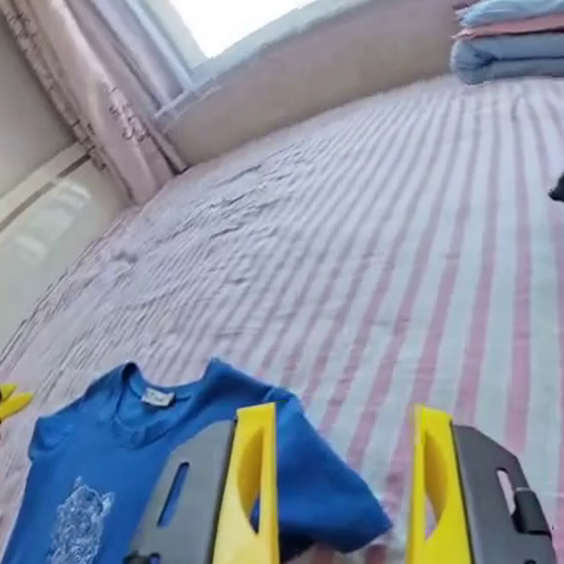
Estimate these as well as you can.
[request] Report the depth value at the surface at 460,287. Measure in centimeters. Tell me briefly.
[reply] 39.9 cm from the camera.
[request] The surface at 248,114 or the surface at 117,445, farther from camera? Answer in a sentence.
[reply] The surface at 248,114 is further.
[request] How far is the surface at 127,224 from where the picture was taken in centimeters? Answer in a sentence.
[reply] That's 240.4 cm.
